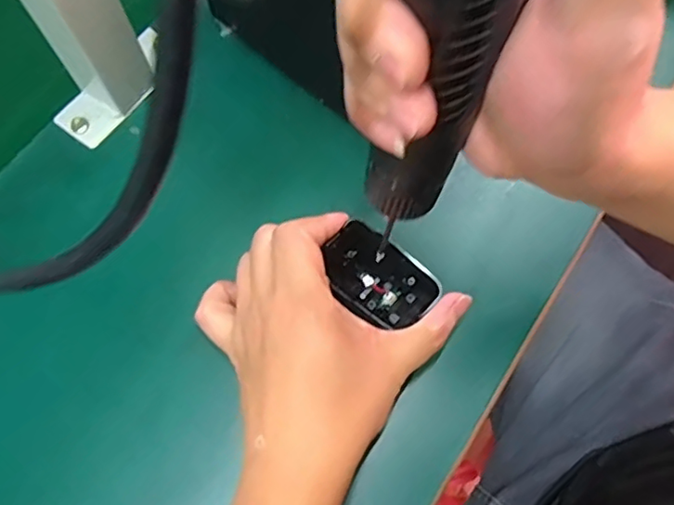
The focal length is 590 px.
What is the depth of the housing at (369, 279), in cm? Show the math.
Edge pixels: (327, 240), (422, 317)
True size ≈ 7.2 cm
Size in the image = √((422 − 327)² + (317 − 240)²) = 122 px
Depth = focal length × true size ÷ size in the image = 590 × 7.2 ÷ 122 = 34.8 cm
